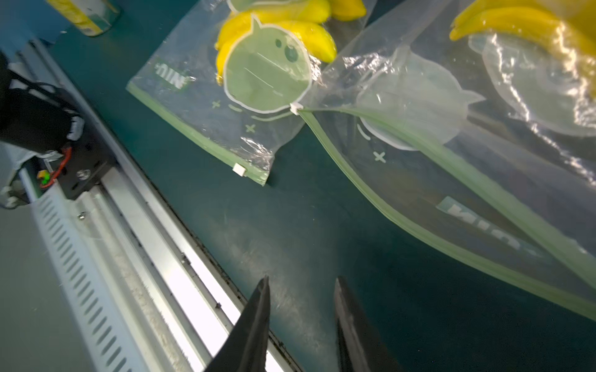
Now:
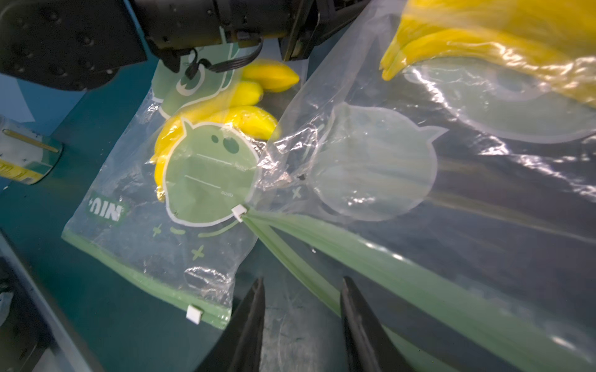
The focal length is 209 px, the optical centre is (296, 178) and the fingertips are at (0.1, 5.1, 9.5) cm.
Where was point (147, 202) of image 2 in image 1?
[207, 81]
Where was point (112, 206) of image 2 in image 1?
[176, 75]
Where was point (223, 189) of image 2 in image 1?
[275, 89]
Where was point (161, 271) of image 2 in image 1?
[216, 134]
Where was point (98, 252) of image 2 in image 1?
[160, 108]
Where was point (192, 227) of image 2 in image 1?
[247, 109]
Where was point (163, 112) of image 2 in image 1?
[231, 4]
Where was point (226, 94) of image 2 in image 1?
[298, 5]
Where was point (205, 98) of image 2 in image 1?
[277, 2]
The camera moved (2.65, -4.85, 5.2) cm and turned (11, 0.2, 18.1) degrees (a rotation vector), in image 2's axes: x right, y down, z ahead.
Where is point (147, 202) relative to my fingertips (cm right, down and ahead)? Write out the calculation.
In image 1: (207, 81)
Lens distortion: small, but non-square pixels can throw off triangulation
Depth ~ 22.5 cm
Right of the camera ~ -16.0 cm
Down from the camera ~ 2.4 cm
Offset = (right, down, depth) - fingertips = (-16.0, 2.4, 22.5) - (0.1, 5.1, 9.5) = (-16.1, -2.7, 13.0) cm
Between the fingers? no
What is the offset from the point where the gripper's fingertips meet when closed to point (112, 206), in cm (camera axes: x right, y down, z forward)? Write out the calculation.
In image 1: (176, 75)
Lens distortion: small
With the camera's turn undone = (176, 75) rotated by (-11, -0.2, -18.1) degrees = (163, 159)
Disparity in x = 163 - 112 = 51 px
Pixels from centre = 163 - 296 = -133 px
Depth = (focal length * move right - pixels from centre * move ahead) / disparity = (209 * 2.65 - (-133) * 5.2) / 51 = (553.85 - (-691.6)) / 51 = 1245.45 / 51 = 24.4 cm
Right of the camera ~ -21.6 cm
Down from the camera ~ 3.1 cm
Offset = (right, down, depth) - fingertips = (-21.6, 3.1, 24.4) - (0.1, 5.1, 9.5) = (-21.7, -2.0, 14.9) cm
Between the fingers? no
